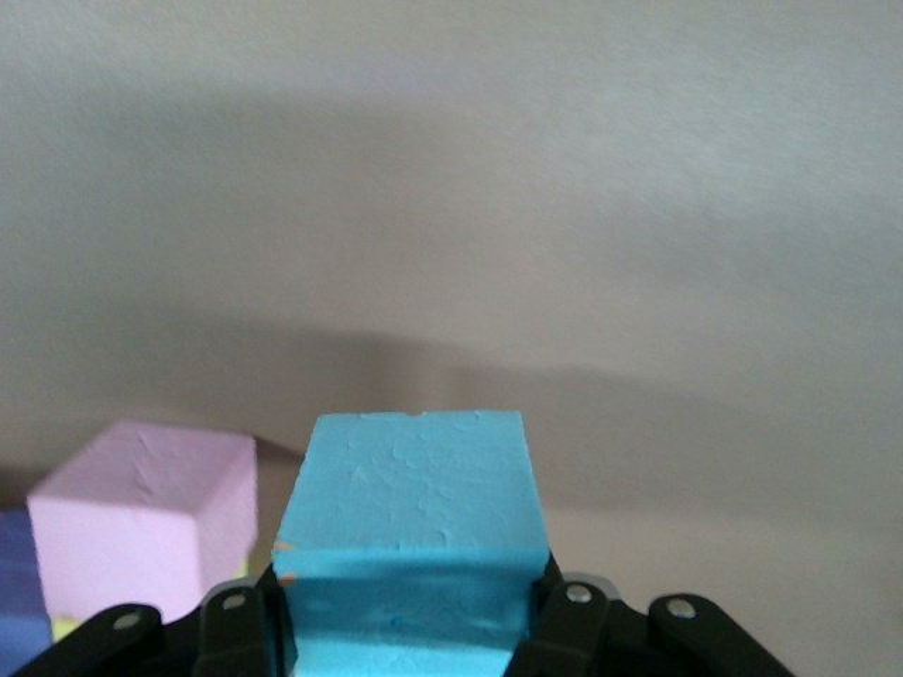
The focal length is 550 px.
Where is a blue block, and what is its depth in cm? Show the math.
Position in the image: (412, 549)
Endpoints: (275, 543), (548, 543)
Span in the image = 548 - 275 = 273 px
Actual span ≈ 6.0 cm
Distance from the camera = focal length * actual span / span in the image = 550 * 6.0 / 273 = 12.1 cm
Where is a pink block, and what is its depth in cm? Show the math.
Position in the image: (146, 521)
Endpoints: (33, 521), (256, 521)
Span in the image = 256 - 33 = 223 px
Actual span ≈ 8.7 cm
Distance from the camera = focal length * actual span / span in the image = 550 * 8.7 / 223 = 21.5 cm
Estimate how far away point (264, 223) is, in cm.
21.9
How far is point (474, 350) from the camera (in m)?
0.238
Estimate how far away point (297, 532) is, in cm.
12.2
